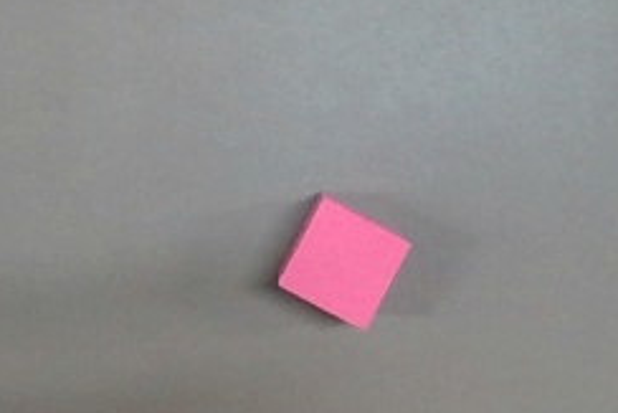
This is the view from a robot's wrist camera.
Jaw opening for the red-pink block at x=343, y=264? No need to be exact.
6 cm.
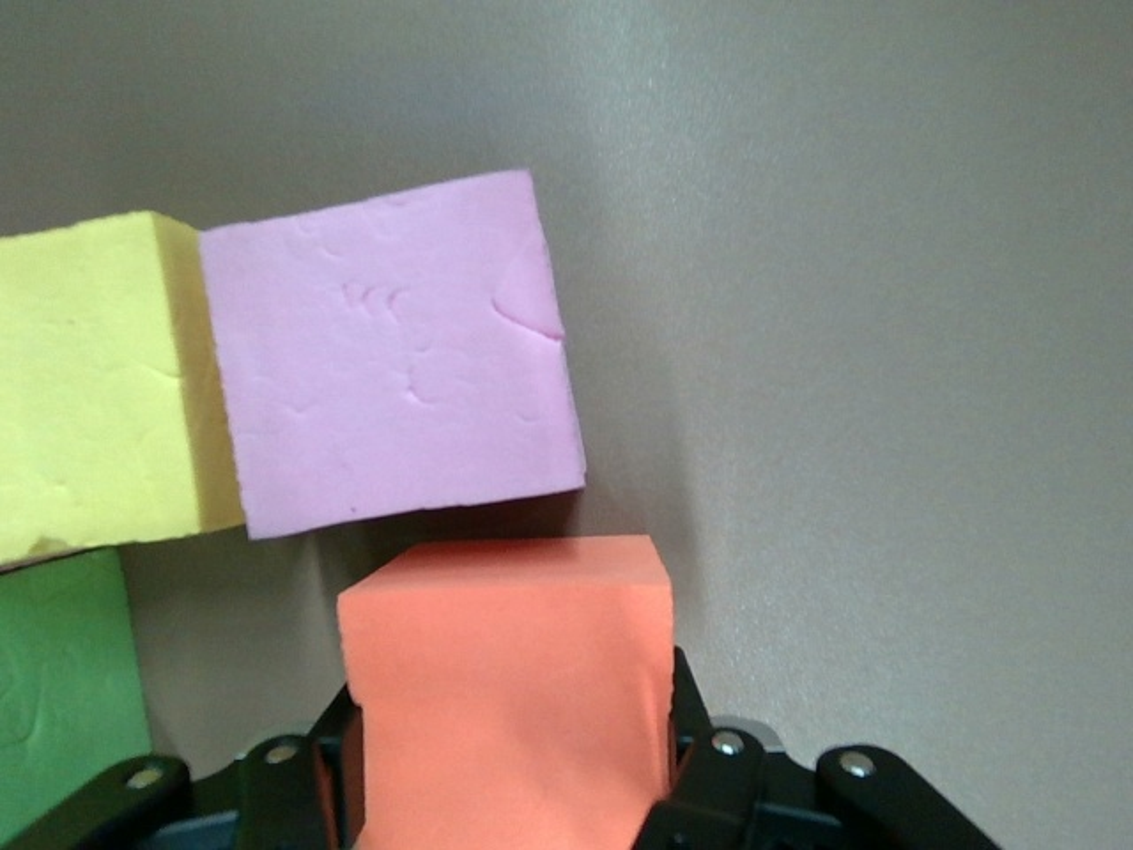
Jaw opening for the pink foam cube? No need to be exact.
6 cm.
